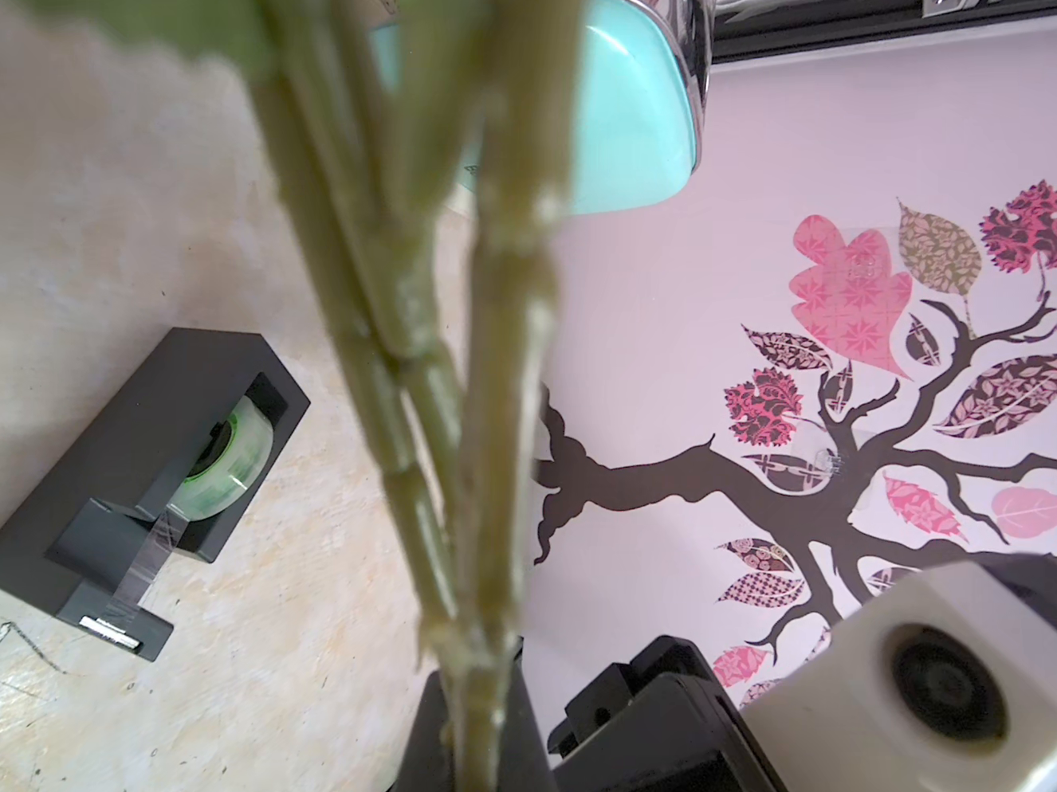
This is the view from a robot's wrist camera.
The true width of the tape roll is 21mm.
